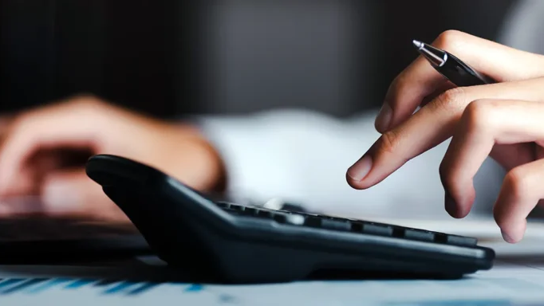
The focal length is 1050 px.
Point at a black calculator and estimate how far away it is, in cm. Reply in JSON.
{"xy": [273, 233], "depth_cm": 39.1}
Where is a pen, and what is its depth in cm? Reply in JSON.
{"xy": [451, 66], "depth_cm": 51.7}
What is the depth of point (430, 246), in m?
0.412
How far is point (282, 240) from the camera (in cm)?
39.4
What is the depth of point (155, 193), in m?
0.387
